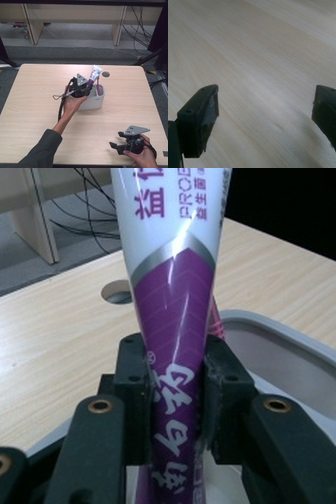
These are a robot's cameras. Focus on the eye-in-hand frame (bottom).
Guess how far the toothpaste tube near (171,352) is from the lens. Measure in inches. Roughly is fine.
Looks like 3 inches.
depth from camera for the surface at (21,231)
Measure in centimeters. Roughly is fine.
The surface at (21,231) sits about 173 centimeters away.
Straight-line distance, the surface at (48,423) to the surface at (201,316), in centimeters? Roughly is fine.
About 19 centimeters apart.
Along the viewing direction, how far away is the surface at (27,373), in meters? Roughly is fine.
Maybe 0.27 meters.
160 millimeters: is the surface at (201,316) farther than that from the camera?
Nope
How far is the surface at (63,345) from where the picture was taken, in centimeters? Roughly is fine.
The surface at (63,345) sits about 29 centimeters away.
